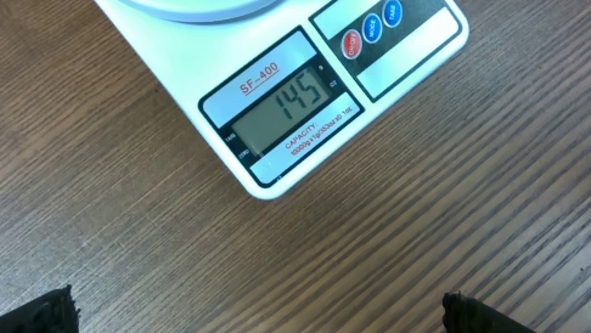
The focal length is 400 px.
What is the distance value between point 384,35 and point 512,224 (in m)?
0.13

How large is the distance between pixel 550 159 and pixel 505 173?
0.03 m

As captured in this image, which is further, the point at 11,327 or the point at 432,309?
the point at 432,309

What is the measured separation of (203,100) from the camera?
193 millimetres

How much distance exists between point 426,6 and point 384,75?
1.77 inches

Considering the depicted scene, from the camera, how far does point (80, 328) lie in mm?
192

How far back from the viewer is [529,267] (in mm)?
224

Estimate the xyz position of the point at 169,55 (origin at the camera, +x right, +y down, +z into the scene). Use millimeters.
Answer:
(-63, -55, 194)

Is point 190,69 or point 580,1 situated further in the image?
point 580,1

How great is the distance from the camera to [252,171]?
19.6cm

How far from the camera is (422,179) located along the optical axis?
224mm

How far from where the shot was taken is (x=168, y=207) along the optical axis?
0.21 metres

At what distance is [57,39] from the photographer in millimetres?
212

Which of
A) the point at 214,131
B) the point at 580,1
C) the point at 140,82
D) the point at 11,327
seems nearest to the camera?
the point at 11,327

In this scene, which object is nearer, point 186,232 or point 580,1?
point 186,232

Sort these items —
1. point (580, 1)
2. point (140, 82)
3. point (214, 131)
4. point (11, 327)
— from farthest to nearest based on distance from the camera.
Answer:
1. point (580, 1)
2. point (140, 82)
3. point (214, 131)
4. point (11, 327)

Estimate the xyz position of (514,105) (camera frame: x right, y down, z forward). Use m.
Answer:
(0.127, -0.035, 0.236)

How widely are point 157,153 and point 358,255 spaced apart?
121 millimetres

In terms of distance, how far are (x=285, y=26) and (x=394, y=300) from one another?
155 mm

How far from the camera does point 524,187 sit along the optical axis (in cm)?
23.0

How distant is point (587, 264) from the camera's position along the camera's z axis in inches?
8.97

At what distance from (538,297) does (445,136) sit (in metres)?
0.10

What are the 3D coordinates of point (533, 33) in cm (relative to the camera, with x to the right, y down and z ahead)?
(14.1, -7.9, 24.4)
